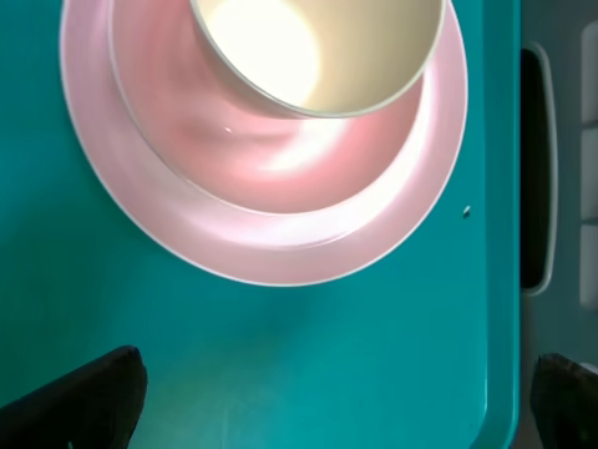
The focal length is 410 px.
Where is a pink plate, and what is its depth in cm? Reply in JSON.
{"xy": [318, 241], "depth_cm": 21.3}
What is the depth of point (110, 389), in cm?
8.1
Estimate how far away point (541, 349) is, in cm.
26.7
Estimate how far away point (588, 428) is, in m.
0.075
